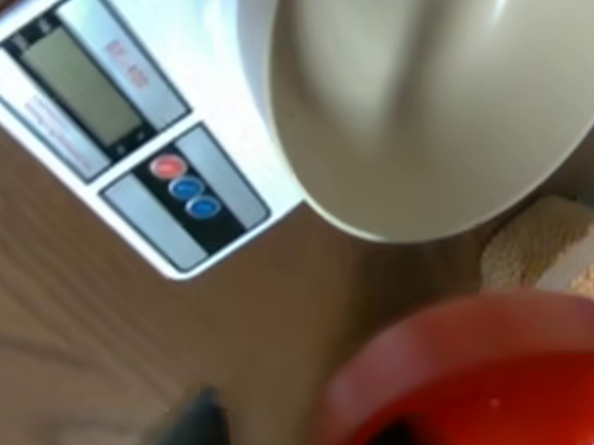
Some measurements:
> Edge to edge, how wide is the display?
0.8 inches.
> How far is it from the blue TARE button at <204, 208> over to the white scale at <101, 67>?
3.4 inches.
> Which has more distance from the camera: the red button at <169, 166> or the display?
The red button.
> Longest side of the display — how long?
2.0 inches.
